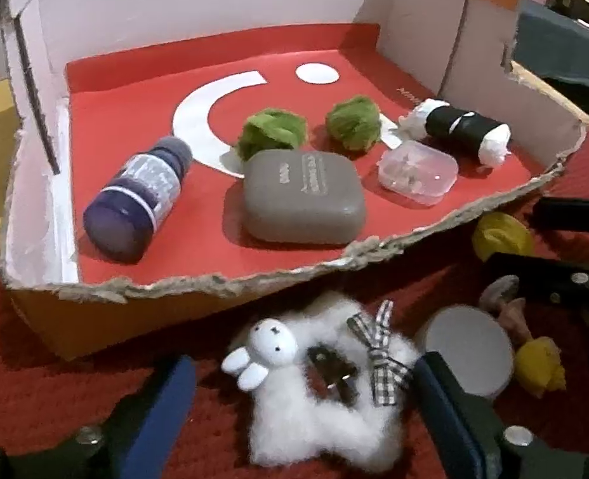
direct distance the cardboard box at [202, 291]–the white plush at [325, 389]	5.0 cm
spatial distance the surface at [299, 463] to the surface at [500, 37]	27.4 cm
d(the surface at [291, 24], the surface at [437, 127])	15.4 cm
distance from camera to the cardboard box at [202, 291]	9.5 cm
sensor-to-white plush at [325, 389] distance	11.3 cm
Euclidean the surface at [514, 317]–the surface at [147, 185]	15.2 cm
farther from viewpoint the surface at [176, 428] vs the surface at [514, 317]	The surface at [514, 317]
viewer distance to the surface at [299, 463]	10.6 cm
